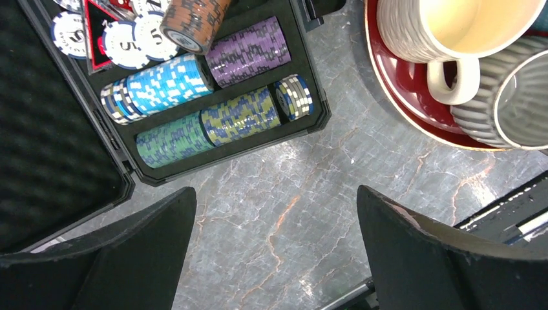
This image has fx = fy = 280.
How far must the fingertips go to be at the ribbed grey cup at pixel column 520, row 93 (cm)? Digits only.
29.5
How far should the end effector advance along its axis to be level with the black case at pixel column 63, row 124 (cm)? Digits only.
11.6
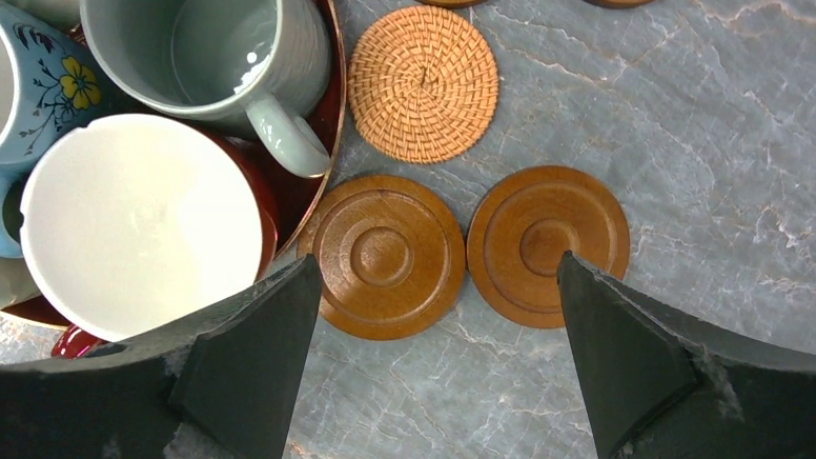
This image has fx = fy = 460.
How far must the fingertips go to be at the brown coaster at pixel column 549, row 212 (cm)? Digits only.
16.8
How far should the end effector advance along its axis to be level with the grey-blue cup at pixel column 205, row 34 (cm)? Digits only.
18.5
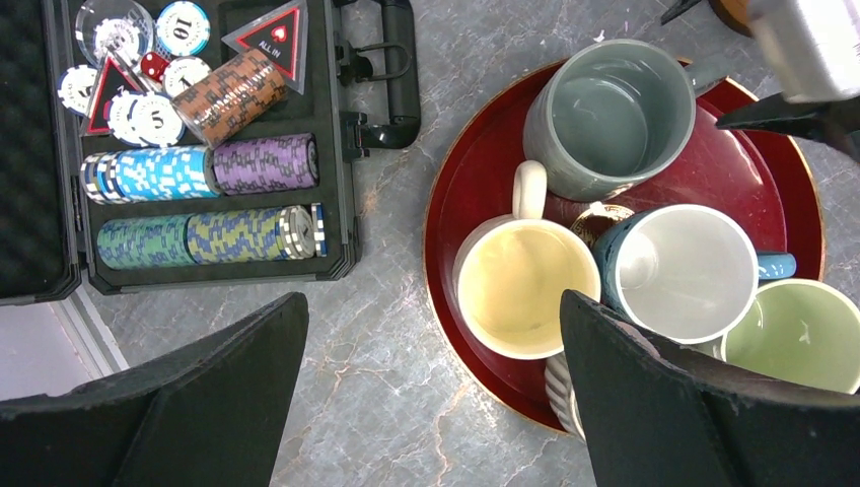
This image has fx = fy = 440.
How far must the fingertips go to be at the red tray at pixel column 738, row 172 (cm)? Digits only.
32.4
How far should the end effector advance along its axis to be level with the grey-blue cup at pixel column 611, row 119 (cm)? Digits only.
21.9
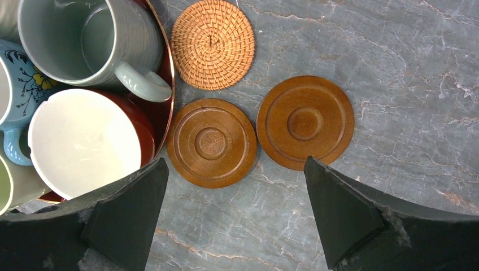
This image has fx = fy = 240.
How far must the fingertips go to be at the blue-patterned cup at pixel column 27, row 87 (cm)? Digits only.
19.7
How far should the end effector advance along its axis to be level with the grey-blue cup at pixel column 92, row 40 (cm)? Digits only.
18.6
